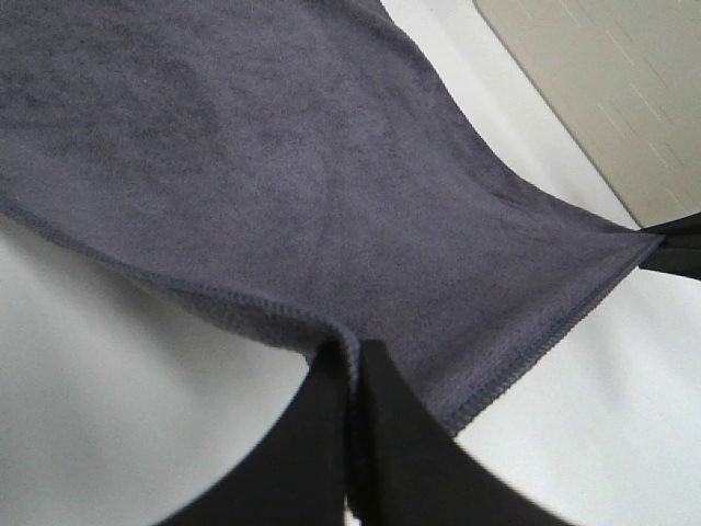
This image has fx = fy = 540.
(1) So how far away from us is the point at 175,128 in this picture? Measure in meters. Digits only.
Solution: 0.264
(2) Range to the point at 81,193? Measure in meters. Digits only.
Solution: 0.223
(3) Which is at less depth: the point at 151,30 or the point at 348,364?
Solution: point at 348,364
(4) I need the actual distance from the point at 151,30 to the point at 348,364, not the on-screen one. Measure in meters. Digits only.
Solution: 0.252
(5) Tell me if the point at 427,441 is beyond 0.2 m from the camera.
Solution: No.
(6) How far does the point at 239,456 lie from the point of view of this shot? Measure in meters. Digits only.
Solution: 0.205
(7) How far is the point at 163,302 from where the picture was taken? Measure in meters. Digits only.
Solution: 0.219
